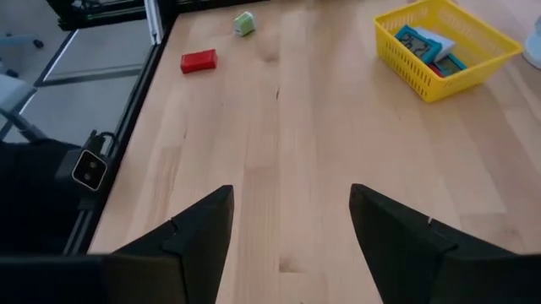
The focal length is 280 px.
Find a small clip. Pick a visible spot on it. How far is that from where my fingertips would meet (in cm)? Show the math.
Where the fingertips would meet: pixel (296, 197), depth ≈ 10.9 cm
Small clip: pixel (245, 24), depth ≈ 51.1 cm
Ahead = object depth - fingertip depth = 51.1 - 10.9 = 40.2 cm
Right of the fingertips ≈ -5.6 cm
Down from the fingertips ≈ -25.6 cm
Distance = √(ahead² + right² + down²) = √(40.2² + (-5.6)² + (-25.6)²) = 48.0 cm
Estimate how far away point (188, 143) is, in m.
0.397
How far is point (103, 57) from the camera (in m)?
2.141
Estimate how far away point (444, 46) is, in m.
0.377
